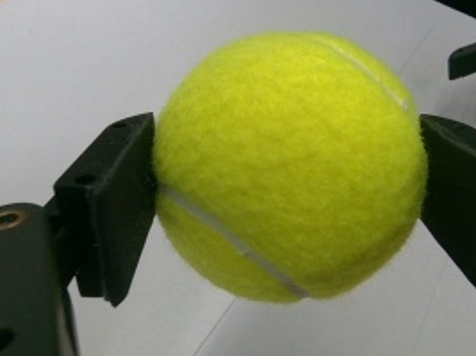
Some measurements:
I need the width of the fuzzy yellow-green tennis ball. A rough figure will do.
about 0.06 m
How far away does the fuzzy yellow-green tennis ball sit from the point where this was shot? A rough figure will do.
about 0.08 m
